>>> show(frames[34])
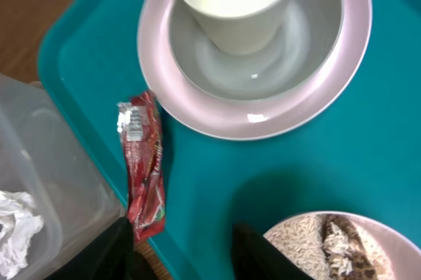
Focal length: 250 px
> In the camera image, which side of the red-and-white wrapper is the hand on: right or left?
right
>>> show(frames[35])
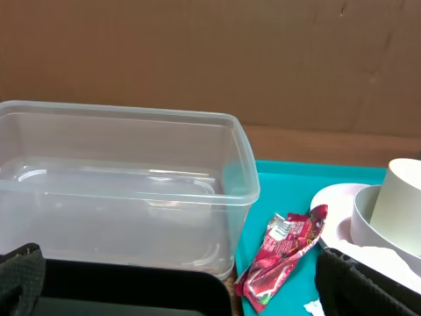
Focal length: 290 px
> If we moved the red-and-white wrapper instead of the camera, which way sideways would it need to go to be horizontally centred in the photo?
left
